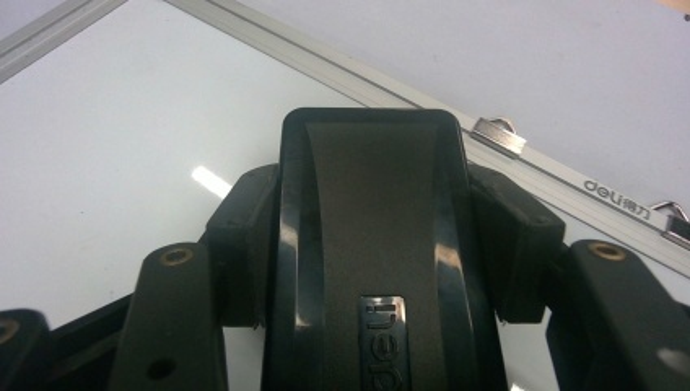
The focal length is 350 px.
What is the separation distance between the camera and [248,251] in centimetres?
6.7

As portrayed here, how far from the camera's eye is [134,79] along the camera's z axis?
137mm

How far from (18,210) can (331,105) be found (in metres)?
0.109

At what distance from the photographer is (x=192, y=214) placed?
11.4 centimetres

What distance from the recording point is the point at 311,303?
0.233ft

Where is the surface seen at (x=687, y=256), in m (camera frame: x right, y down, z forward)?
(0.110, 0.019, 0.112)

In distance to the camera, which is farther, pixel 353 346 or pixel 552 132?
pixel 552 132

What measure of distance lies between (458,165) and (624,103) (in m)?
0.122

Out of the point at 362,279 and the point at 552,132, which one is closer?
the point at 362,279

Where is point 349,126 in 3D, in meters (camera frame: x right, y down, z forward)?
(0.001, -0.018, 0.092)

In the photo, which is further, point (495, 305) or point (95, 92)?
point (95, 92)

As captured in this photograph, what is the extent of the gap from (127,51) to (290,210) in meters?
0.116

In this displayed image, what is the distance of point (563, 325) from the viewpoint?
0.209 feet

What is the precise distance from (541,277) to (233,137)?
0.343 ft

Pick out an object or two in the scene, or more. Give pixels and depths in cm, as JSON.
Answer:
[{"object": "black eraser", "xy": [370, 245], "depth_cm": 7.6}]

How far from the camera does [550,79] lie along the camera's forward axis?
0.517ft

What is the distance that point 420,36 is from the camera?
0.164 m

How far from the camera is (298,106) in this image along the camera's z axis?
5.31 inches
